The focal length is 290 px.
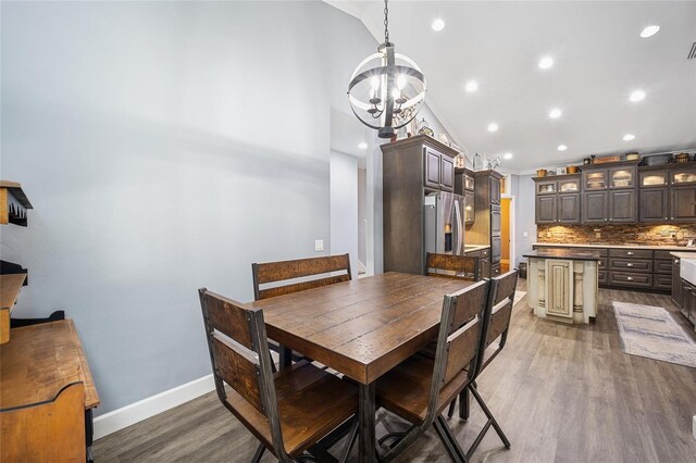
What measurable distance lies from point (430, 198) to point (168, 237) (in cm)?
271

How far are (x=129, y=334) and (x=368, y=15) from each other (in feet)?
13.1

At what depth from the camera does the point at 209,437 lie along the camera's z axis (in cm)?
175

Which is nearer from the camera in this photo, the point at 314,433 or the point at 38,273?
the point at 314,433

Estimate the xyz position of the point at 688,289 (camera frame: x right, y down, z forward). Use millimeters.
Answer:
(4170, 712, 3551)

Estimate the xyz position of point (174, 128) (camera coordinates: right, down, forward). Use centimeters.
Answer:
(-120, -71, 201)

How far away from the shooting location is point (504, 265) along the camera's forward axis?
8305 millimetres

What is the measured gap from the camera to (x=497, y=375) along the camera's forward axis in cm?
247

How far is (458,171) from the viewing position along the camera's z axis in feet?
16.2

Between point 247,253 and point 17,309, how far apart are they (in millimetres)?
1294

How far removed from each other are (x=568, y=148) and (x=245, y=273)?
6951 mm

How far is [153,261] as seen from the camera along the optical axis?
194 centimetres

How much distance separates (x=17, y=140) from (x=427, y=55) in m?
4.33

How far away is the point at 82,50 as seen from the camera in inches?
65.5

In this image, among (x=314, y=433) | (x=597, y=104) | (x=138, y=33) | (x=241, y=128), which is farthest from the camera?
(x=597, y=104)

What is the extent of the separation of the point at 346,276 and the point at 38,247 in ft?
6.09

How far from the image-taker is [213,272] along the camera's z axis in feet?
7.35

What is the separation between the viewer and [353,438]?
124 cm

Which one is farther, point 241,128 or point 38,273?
point 241,128

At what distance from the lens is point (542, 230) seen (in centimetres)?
728

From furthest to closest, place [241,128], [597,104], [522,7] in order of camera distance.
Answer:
[597,104]
[522,7]
[241,128]

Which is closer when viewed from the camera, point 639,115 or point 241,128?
point 241,128

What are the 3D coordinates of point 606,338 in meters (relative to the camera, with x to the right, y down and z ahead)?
(2.91, 1.21, 3.27)
